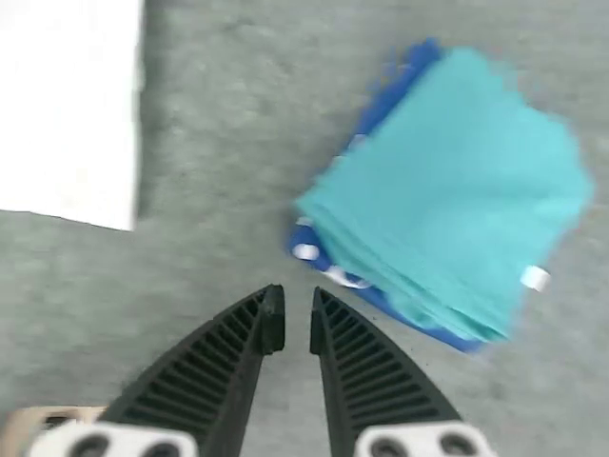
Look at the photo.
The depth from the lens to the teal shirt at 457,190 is 26.8 centimeters.
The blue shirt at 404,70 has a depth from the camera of 28.5 centimeters.
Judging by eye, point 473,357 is 32.3 centimeters from the camera.
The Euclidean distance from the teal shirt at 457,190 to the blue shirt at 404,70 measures 8.7 centimeters.
